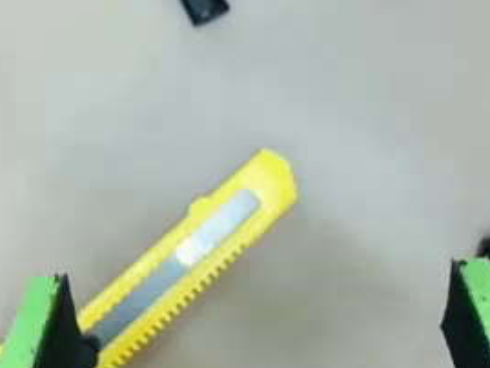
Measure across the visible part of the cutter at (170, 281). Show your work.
True span ≈ 2.4 cm
Endpoints: (144, 253), (190, 303)
Span in the image = √((190 − 144)² + (303 − 253)²) = 68 px
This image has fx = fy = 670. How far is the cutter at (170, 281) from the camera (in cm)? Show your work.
Distance = focal length × true span / span in the image = 670 × 2.4 / 68 = 23.6 cm
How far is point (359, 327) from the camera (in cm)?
24.9
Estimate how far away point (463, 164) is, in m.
0.260
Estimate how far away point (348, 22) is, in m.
0.260
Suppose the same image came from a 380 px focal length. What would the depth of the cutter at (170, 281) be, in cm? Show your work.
Distance = focal length × true span / span in the image = 380 × 2.4 / 68 = 13.4 cm
